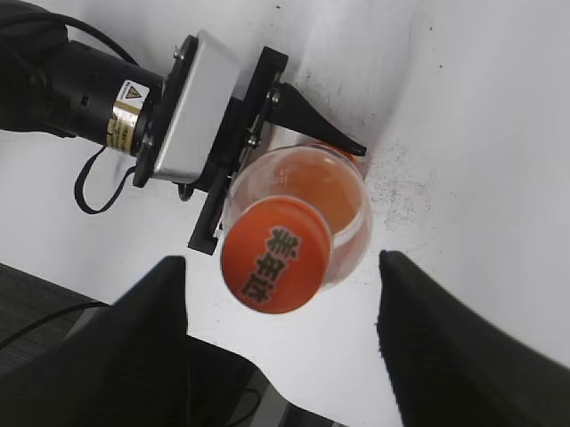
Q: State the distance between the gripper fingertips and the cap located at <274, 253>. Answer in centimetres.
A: 1.3 cm
